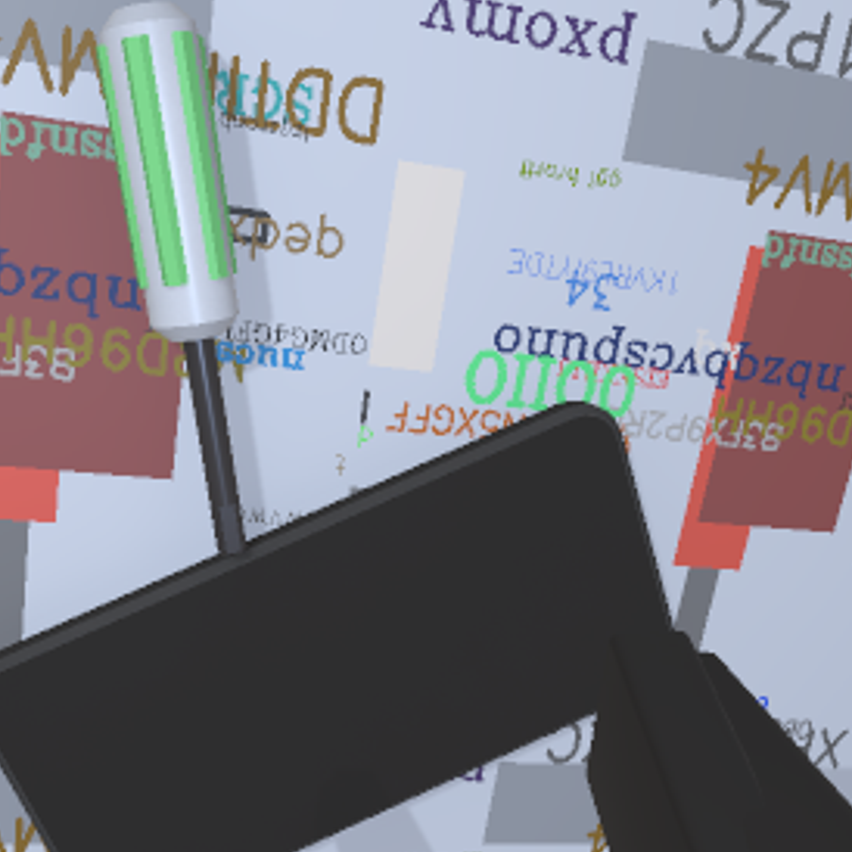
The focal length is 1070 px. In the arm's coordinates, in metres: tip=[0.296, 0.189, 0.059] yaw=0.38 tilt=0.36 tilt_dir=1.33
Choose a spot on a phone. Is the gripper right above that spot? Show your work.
Phone: at (324, 666)
Going straight down, the gripper lands at: (122, 440)
Gap right in the image ≈ 0.037 m
Gap up in the image ≈ -0.049 m
Image right, in the arm's axes = (cos(yaw), sin(yaw)) = (cos(0.38), sin(0.38)) = (0.929, 0.371)
Image up, in the arm's axes = (-sin(yaw), cos(yaw)) = (-0.371, 0.929)
Move = gap right × image right + gap up × image up = 0.037 × (0.929, 0.371) + (-0.049) × (-0.371, 0.929) = (0.053, -0.032) m
Goal = tip + move = (0.296, 0.189) + (0.053, -0.032) = (0.349, 0.157) m
Length of the move = √(0.053² + (-0.032)²) = 0.062 m
Lined up (within 0.02 m)? 0.062 ≥ 0.02, so no
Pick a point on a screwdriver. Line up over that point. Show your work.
Screwdriver: at (178, 216)
Going straight down, the gripper lands at: (122, 440)
Gap right in the image ≈ 0.012 m
Gap up in the image ≈ 0.040 m
Image right, in the arm's axes = (cos(yaw), sin(yaw)) = (cos(0.38), sin(0.38)) = (0.929, 0.371)
Image up, in the arm's axes = (-sin(yaw), cos(yaw)) = (-0.371, 0.929)
Move = gap right × image right + gap up × image up = 0.012 × (0.929, 0.371) + 0.040 × (-0.371, 0.929) = (-0.004, 0.042) m
Goal = tip + move = (0.296, 0.189) + (-0.004, 0.042) = (0.292, 0.231) m
Length of the move = √((-0.004)² + 0.042²) = 0.042 m
Lined up to begin with (within 0.02 m)? 0.042 ≥ 0.02, so no
